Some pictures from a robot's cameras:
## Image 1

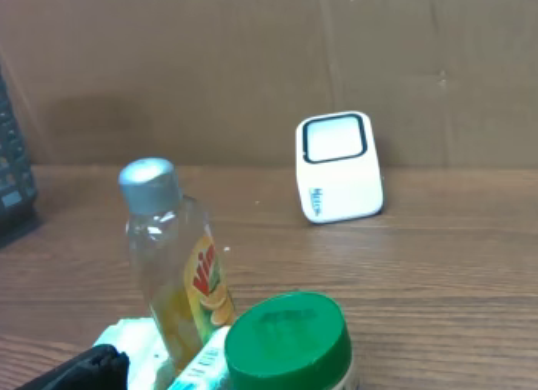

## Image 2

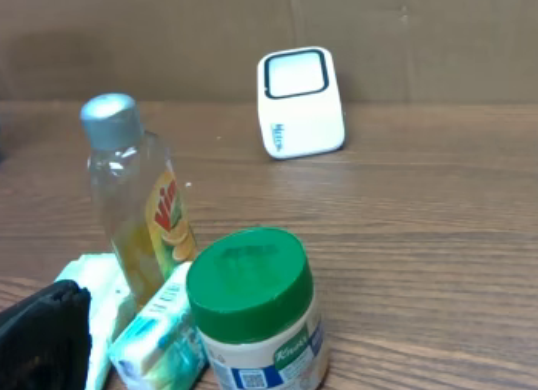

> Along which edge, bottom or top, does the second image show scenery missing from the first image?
bottom
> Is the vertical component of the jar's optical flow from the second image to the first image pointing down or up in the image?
down
